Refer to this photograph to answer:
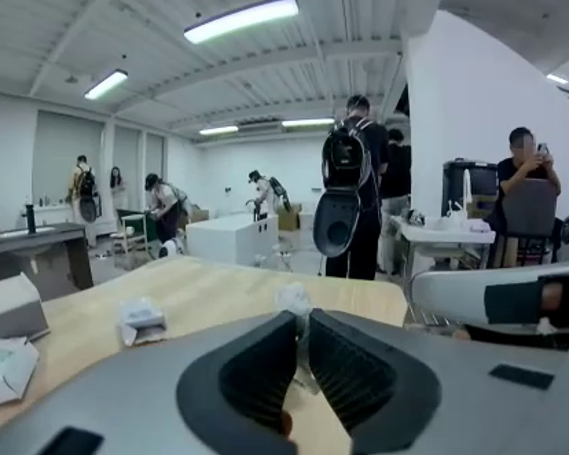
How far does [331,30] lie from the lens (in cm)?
178.3

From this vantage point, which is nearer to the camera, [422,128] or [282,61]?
[422,128]

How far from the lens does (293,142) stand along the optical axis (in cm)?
453.8

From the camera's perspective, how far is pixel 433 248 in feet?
3.110

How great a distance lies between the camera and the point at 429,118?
1.536 m

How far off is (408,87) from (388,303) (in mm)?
2225

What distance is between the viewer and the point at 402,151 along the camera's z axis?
2.041m

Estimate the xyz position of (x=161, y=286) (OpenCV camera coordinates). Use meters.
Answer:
(-0.315, 0.154, 0.491)

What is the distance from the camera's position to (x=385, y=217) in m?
2.209

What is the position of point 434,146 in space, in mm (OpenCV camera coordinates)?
(1398, -740, 1567)

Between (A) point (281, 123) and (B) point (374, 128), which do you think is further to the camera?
(A) point (281, 123)

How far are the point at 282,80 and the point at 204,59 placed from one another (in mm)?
1337

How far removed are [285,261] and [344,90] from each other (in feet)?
10.573

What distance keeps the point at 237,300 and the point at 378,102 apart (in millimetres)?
4389

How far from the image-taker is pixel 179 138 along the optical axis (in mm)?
4741

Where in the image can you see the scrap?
(292, 300)

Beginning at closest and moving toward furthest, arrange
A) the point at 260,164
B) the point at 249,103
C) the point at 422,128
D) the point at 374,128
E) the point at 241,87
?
1. the point at 374,128
2. the point at 422,128
3. the point at 241,87
4. the point at 249,103
5. the point at 260,164

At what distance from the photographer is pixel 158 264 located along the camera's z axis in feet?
2.093
